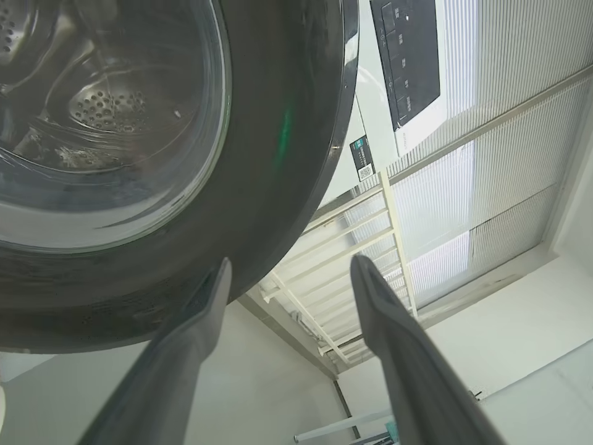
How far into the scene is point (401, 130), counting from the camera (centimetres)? 41.4 centimetres
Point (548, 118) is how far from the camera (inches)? 76.9 inches
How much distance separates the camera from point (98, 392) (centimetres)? 64.6 centimetres
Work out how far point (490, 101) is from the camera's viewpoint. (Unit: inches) 69.3 inches
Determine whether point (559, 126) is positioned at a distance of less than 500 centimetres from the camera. Yes
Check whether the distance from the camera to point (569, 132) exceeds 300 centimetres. No
